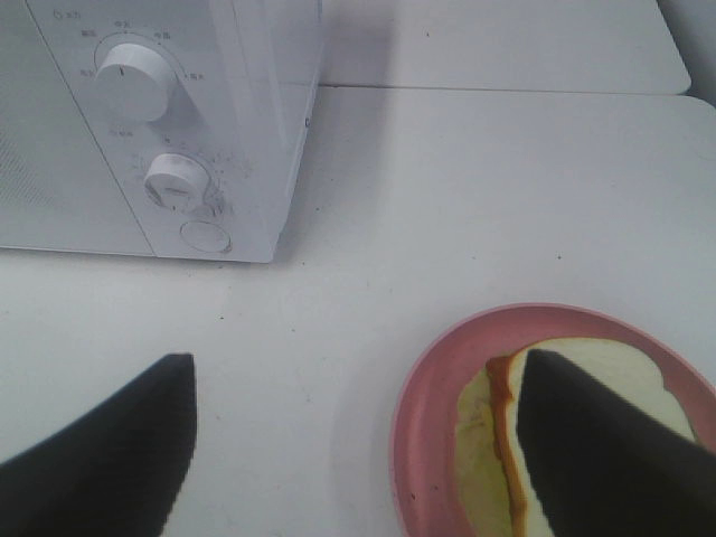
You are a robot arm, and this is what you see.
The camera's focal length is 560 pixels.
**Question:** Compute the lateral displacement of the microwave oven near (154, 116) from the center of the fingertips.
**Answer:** Left by 10.4 cm.

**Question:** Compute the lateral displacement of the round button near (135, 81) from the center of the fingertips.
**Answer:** Left by 10.8 cm.

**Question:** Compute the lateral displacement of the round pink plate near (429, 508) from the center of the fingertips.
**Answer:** Right by 4.4 cm.

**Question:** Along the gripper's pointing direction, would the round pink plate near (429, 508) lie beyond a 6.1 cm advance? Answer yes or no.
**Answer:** Yes.

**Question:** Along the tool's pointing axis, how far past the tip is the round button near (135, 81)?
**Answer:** Around 19.6 cm.

